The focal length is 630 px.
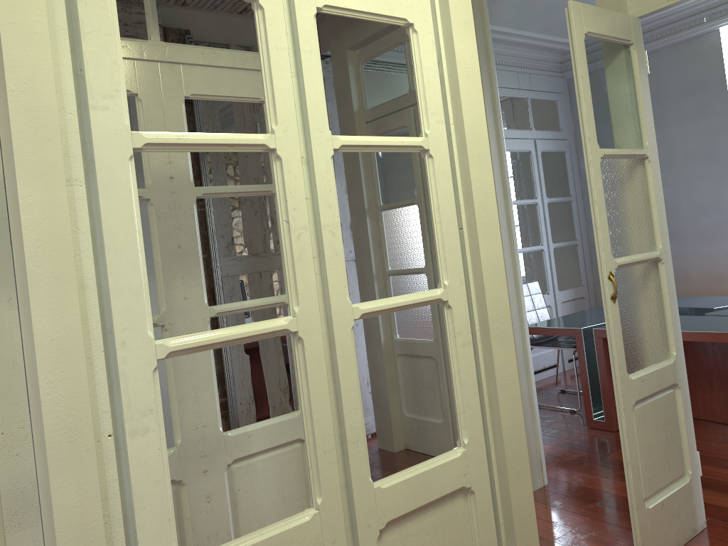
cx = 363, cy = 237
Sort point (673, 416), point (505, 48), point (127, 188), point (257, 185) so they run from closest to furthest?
point (127, 188) < point (257, 185) < point (673, 416) < point (505, 48)

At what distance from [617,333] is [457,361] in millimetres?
898

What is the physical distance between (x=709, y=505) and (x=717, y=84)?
3.64 meters

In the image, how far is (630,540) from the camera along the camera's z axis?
8.60 feet

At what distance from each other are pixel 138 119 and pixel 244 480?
1.35m

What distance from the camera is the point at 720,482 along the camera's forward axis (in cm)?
307

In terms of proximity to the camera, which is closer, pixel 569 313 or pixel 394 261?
pixel 394 261

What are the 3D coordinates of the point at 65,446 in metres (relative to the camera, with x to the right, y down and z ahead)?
(-0.54, 0.38, 1.13)

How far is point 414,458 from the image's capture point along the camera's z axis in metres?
3.96

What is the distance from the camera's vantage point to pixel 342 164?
4595mm

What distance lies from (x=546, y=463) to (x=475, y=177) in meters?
2.38

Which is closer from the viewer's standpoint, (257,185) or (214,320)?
(257,185)

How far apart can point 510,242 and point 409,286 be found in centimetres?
90

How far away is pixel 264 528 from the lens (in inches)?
55.5

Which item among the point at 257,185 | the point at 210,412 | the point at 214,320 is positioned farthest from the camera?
the point at 214,320

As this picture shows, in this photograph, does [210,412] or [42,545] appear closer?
[42,545]

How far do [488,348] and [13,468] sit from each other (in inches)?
56.4

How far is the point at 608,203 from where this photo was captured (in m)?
2.45

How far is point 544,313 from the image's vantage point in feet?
16.8

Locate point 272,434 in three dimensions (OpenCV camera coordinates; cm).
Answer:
(-34, 74, 237)

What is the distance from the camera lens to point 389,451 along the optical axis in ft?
13.6

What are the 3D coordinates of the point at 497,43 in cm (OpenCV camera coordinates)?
(117, -171, 552)

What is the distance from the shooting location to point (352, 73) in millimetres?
4179
